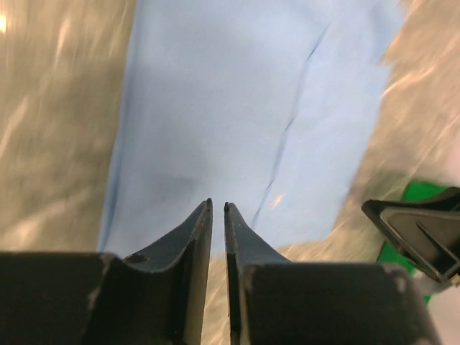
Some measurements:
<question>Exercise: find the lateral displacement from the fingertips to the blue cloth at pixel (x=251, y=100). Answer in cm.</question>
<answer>2.3 cm right.</answer>
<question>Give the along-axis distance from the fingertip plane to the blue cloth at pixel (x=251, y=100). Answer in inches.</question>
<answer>4.4 in.</answer>
